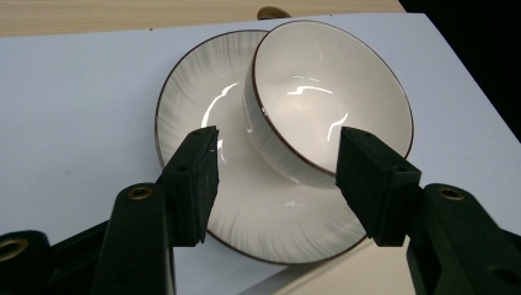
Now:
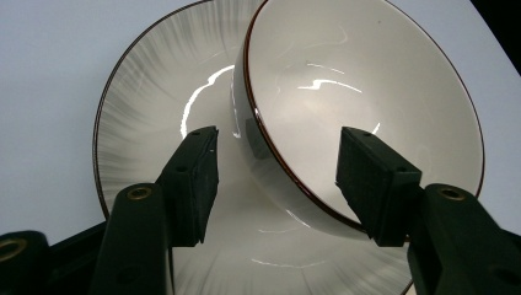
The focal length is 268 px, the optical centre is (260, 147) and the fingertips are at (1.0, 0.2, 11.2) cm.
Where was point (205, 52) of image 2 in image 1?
[218, 72]
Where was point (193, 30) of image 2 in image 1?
[210, 57]
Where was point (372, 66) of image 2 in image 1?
[340, 75]
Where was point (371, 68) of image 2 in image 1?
[339, 76]
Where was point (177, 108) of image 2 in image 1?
[201, 113]
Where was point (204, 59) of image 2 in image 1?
[218, 77]
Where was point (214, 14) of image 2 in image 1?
[224, 44]
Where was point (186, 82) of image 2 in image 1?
[206, 94]
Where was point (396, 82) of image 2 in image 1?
[358, 86]
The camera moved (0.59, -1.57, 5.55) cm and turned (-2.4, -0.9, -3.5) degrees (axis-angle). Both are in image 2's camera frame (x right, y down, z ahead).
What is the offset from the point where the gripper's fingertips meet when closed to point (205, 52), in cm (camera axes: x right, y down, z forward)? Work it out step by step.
Same point in image 1: (218, 72)
Lens distortion: small
Corrected for the turn = (218, 72) rotated by (2.4, 0.9, 3.5) degrees = (227, 58)
Shift in x = 227 - 205 = 22 px
Pixels from centre = 227 - 260 = -33 px
Depth = (focal length * move right - pixels from centre * move ahead) / shift = (268 * 0.59 - (-33) * 5.55) / 22 = (158.12 - (-183.15)) / 22 = 341.27 / 22 = 15.5 cm
Right of the camera = (x - centre x) * depth / focal length = (205 - 260) * 15.5 / 268 = -3.2 cm
Down from the camera = (y - centre y) * depth / focal length = (52 - 147) * 15.5 / 268 = -5.5 cm
Offset = (right, down, depth) - fingertips = (-3.2, -5.5, 15.5) - (1.0, 0.2, 11.2) = (-4.2, -5.7, 4.3) cm
Between the fingers? no
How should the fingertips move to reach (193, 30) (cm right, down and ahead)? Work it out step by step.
Same point in image 1: (210, 57)
Lens distortion: small
Corrected for the turn = (210, 57) rotated by (2.4, 0.9, 3.5) degrees = (220, 42)
Shift in x = 220 - 193 = 27 px
Pixels from centre = 220 - 260 = -40 px
Depth = (focal length * move right - pixels from centre * move ahead) / shift = (268 * 0.59 - (-40) * 5.55) / 27 = (158.12 - (-222)) / 27 = 380.12 / 27 = 14.1 cm
Right of the camera = (x - centre x) * depth / focal length = (193 - 260) * 14.1 / 268 = -3.5 cm
Down from the camera = (y - centre y) * depth / focal length = (30 - 147) * 14.1 / 268 = -6.2 cm
Offset = (right, down, depth) - fingertips = (-3.5, -6.2, 14.1) - (1.0, 0.2, 11.2) = (-4.5, -6.4, 2.9) cm
Between the fingers? no
